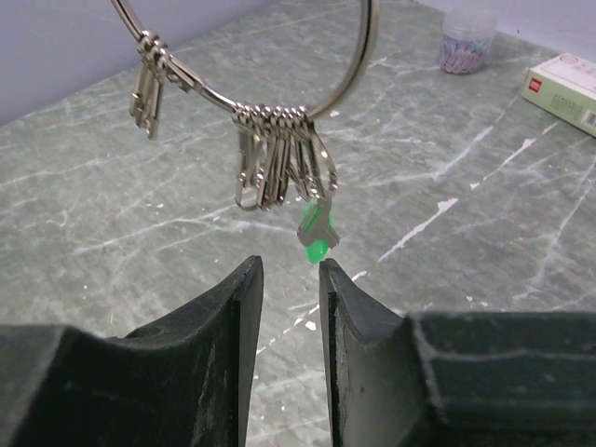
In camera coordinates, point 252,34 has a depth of 22.9 in.
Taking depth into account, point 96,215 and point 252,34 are 14.9 in apart.
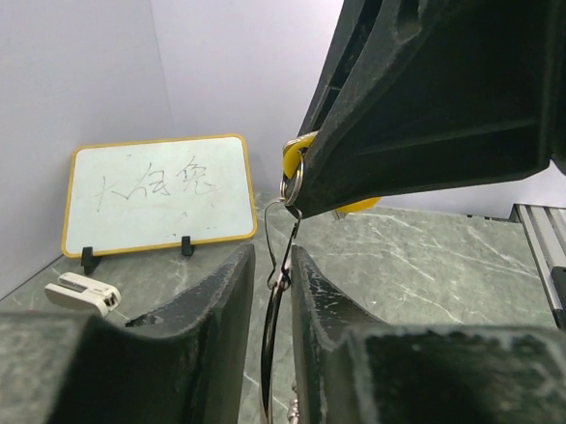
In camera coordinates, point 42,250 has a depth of 24.6 in.
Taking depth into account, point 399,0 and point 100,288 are 20.7 in apart.
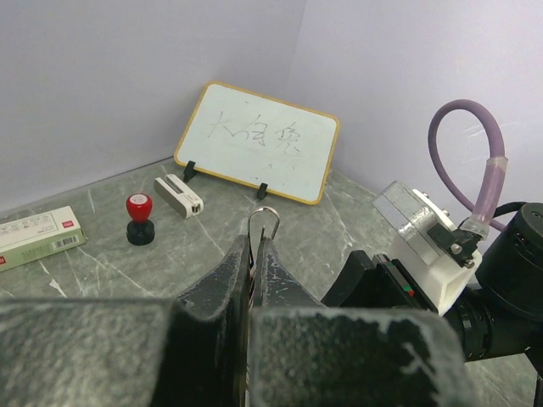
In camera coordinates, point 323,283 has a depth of 20.3 in.
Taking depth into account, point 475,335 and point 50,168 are 24.4 in apart.
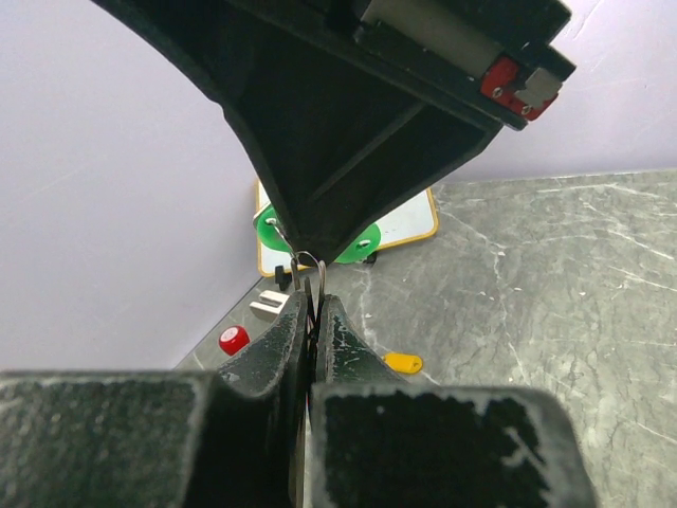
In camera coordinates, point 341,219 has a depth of 5.2 in.
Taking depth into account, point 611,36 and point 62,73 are 28.0 in apart.
